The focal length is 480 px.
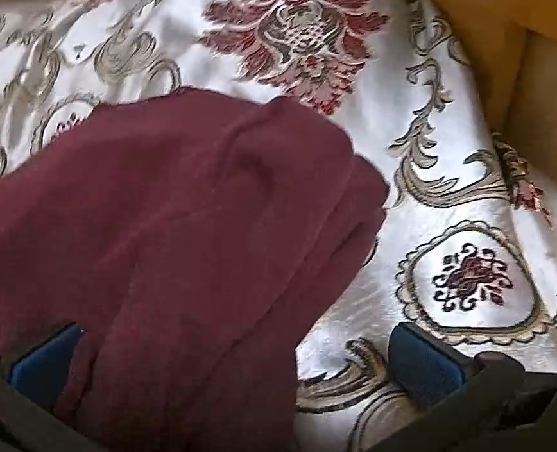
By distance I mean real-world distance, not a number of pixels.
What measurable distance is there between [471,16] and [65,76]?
342 millimetres

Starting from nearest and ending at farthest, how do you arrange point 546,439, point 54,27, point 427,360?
1. point 546,439
2. point 427,360
3. point 54,27

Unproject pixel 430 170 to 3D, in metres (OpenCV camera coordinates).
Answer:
(0.092, -0.033, 0.276)

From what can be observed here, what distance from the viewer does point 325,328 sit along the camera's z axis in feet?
0.539

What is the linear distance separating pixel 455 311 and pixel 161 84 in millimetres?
255

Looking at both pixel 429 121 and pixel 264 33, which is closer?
pixel 429 121

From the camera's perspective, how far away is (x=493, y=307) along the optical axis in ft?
0.550

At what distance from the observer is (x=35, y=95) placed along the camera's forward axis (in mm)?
340

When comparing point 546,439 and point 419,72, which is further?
point 419,72

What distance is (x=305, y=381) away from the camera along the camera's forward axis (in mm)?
137

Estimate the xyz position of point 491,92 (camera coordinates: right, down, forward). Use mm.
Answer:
(167, -102, 333)

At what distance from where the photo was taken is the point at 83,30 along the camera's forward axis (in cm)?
40.3

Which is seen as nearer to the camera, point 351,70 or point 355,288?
point 355,288

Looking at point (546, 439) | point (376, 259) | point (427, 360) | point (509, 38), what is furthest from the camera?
point (509, 38)

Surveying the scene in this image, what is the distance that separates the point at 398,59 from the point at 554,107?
13.8 centimetres

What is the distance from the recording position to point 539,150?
1.028 ft

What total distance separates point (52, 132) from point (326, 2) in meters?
0.250

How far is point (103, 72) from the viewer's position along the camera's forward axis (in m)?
0.360

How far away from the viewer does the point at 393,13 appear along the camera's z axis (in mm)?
390

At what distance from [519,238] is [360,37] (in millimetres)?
226

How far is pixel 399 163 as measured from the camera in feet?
0.971

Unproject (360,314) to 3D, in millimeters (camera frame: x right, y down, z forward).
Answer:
(32, 34, 178)

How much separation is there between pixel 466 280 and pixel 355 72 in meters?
0.225
